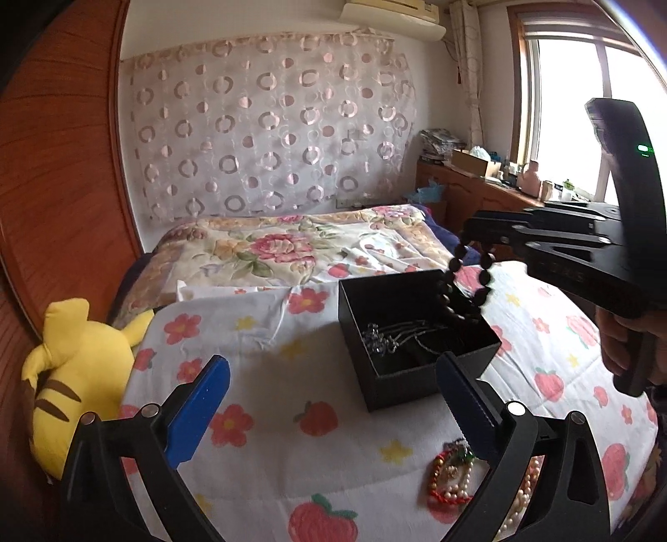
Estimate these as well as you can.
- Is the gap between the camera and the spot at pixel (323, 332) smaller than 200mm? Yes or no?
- no
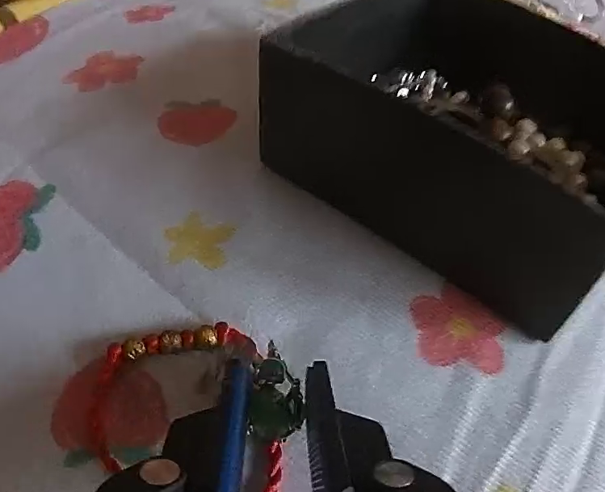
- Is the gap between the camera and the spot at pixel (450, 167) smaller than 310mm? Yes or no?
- yes
